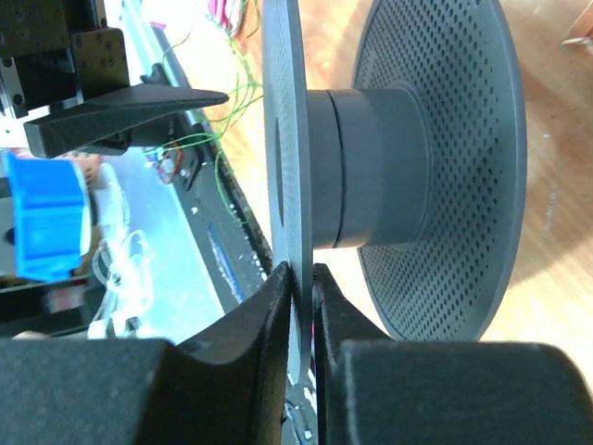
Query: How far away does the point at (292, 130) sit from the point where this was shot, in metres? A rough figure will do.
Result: Roughly 0.12 metres from the viewpoint.
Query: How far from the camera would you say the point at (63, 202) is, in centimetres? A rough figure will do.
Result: Approximately 80 centimetres.
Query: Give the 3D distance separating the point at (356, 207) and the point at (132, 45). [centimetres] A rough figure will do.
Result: Roughly 68 centimetres.
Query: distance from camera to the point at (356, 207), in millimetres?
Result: Depth: 169 millimetres.
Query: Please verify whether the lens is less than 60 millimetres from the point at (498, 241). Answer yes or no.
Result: No.
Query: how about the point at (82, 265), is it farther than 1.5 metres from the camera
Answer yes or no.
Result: No.
